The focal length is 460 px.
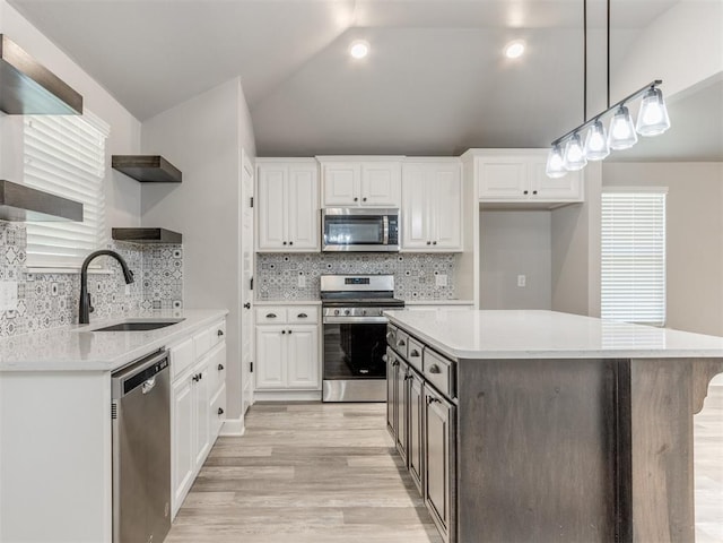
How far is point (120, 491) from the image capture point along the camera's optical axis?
147cm

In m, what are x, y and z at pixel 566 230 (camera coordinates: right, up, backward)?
(2.11, 0.42, -4.70)

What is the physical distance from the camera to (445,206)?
4555 mm

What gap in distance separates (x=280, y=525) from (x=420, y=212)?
3.13 m

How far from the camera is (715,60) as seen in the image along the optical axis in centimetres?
290

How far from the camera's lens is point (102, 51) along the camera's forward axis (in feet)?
8.27

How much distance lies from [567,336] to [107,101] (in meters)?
2.94

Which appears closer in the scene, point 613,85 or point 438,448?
point 438,448

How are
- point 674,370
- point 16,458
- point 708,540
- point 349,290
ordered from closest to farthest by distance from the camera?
1. point 16,458
2. point 674,370
3. point 708,540
4. point 349,290

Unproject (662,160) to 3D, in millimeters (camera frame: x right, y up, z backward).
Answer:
(3333, 1232, -5062)

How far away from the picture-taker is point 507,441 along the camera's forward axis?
1.69 metres

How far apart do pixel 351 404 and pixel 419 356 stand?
2.12 m

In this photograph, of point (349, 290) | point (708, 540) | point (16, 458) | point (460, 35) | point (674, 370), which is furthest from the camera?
point (349, 290)

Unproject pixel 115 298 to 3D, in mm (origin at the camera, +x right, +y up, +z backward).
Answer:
(-1573, -170, -2928)

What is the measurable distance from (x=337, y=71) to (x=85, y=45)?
2040 millimetres

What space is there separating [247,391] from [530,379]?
109 inches

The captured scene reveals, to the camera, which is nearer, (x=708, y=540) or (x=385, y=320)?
(x=708, y=540)

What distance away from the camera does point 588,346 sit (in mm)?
1648

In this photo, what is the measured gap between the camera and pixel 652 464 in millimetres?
1638

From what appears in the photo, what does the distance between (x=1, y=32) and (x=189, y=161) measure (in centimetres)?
151

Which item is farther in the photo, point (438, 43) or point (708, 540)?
point (438, 43)

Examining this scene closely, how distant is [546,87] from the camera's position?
4.16m

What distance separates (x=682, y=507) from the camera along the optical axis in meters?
1.65
